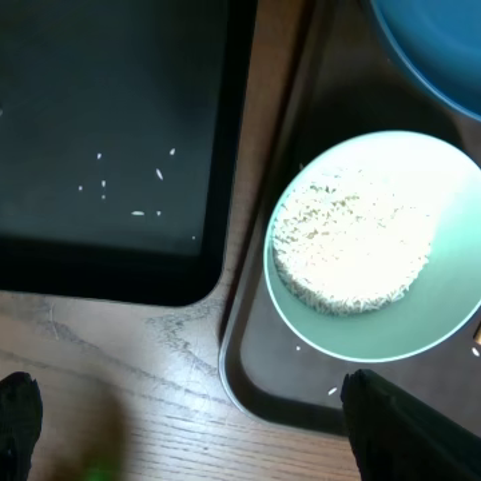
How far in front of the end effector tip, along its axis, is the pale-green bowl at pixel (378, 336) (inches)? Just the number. 5.0
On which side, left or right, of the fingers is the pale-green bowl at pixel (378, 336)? right
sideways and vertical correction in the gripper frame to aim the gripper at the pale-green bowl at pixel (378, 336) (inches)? right by 4.3 / down by 3.3
